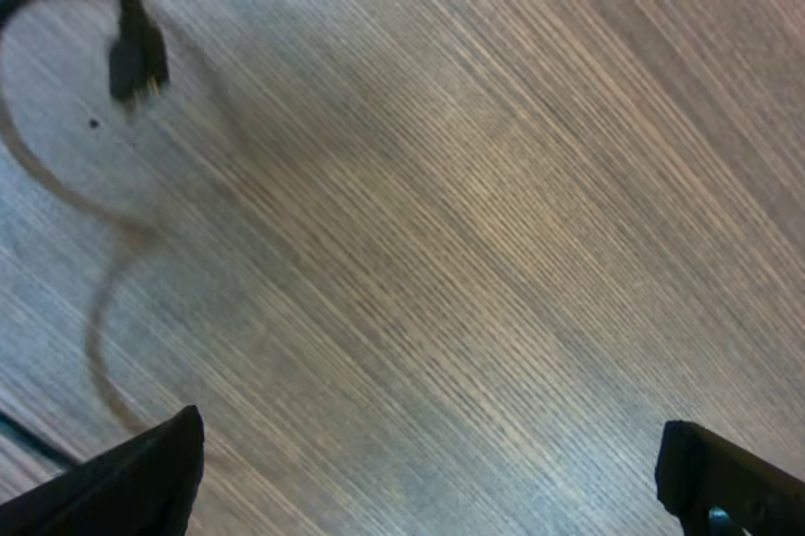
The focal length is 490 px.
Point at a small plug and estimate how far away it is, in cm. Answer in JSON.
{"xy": [136, 54], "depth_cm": 18.3}
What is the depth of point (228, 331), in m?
0.198
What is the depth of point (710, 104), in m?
0.196
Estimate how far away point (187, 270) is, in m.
0.194
